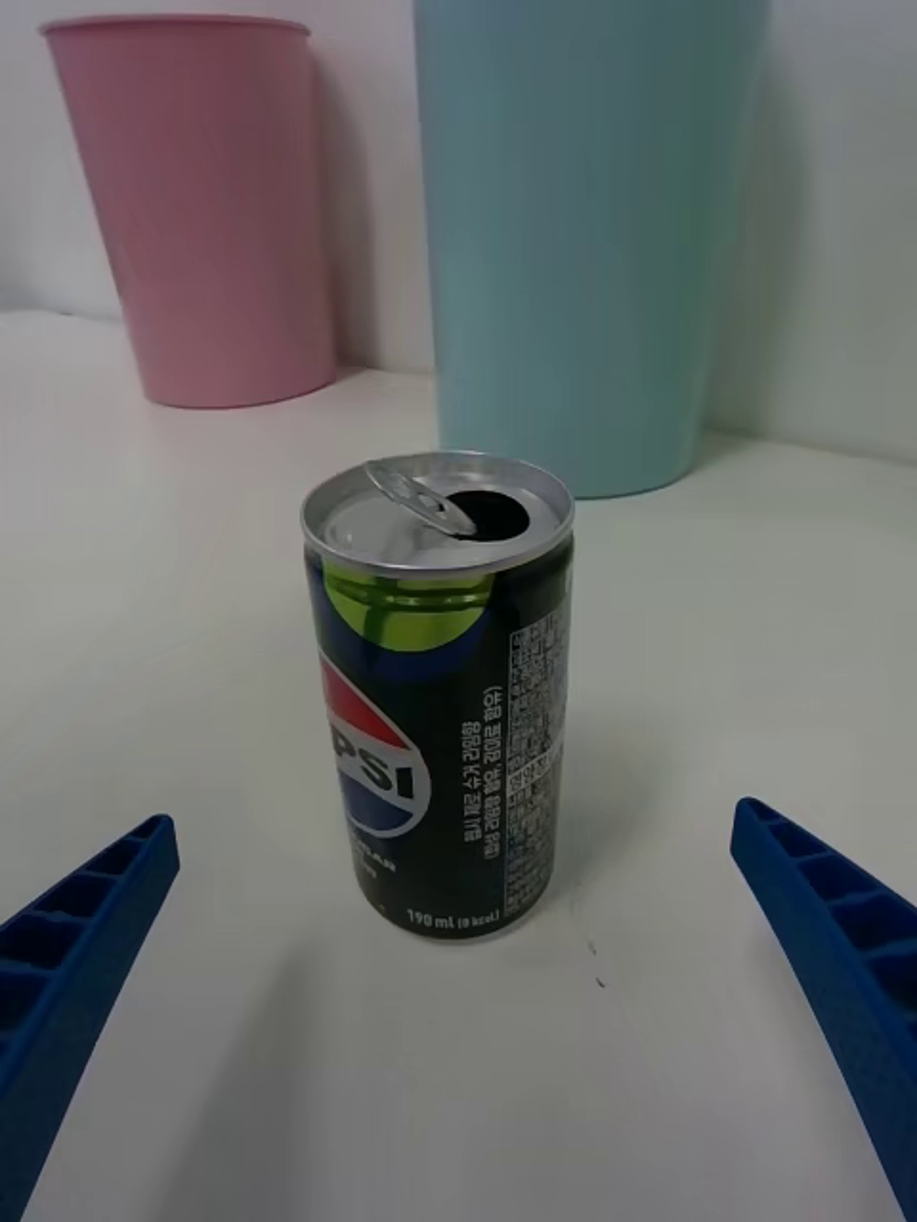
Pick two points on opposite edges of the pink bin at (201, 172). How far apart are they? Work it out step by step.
Actual size ≈ 14.7 cm
Edge pixels: (99, 217), (320, 200)
Size in the image = √((320 - 99)² + (217 - 200)²) = 222 px
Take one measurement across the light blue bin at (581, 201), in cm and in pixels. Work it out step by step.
Actual size ≈ 14.0 cm
Edge pixels: (430, 248), (725, 248)
Size in the image = 725 - 430 = 295 px
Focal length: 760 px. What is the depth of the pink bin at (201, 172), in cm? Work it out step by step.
Distance from the camera = focal length × actual size / size in the image = 760 × 14.7 / 222 = 50.3 cm
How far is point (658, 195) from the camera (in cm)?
31.6
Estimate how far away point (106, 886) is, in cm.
12.3
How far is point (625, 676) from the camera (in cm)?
26.6
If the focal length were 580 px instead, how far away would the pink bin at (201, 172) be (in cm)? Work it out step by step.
Distance from the camera = focal length × actual size / size in the image = 580 × 14.7 / 222 = 38.4 cm
